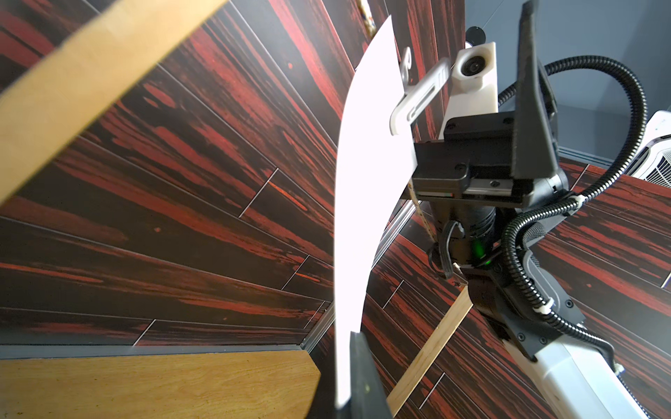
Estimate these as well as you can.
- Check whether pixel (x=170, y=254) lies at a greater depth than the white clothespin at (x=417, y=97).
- yep
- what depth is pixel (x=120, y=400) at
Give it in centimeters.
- approximately 32.2 cm
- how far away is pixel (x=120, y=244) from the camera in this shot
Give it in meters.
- approximately 0.319 m
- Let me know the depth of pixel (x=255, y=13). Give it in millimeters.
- approximately 294 mm
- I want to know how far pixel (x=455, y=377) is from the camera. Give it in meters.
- approximately 0.593 m
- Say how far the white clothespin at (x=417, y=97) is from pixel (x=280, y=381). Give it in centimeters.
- approximately 63.8 cm
